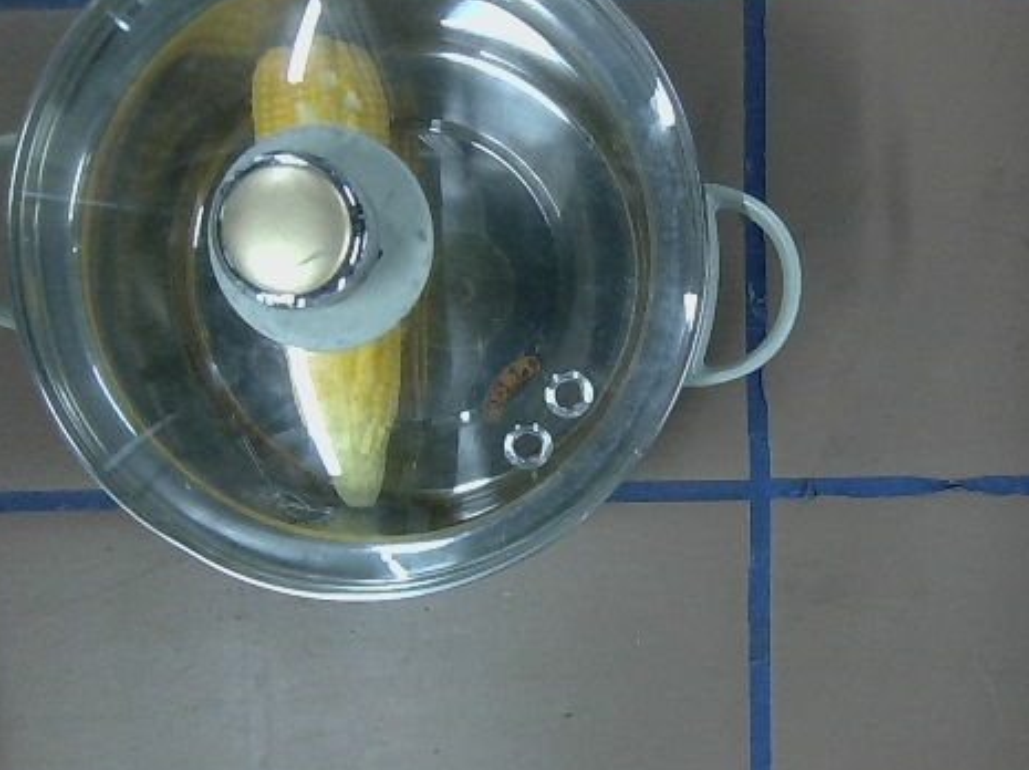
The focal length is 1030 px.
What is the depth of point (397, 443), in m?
0.413
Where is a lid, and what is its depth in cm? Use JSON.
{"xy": [361, 220], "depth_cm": 29.7}
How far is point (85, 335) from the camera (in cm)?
37.2
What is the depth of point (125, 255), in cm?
38.9
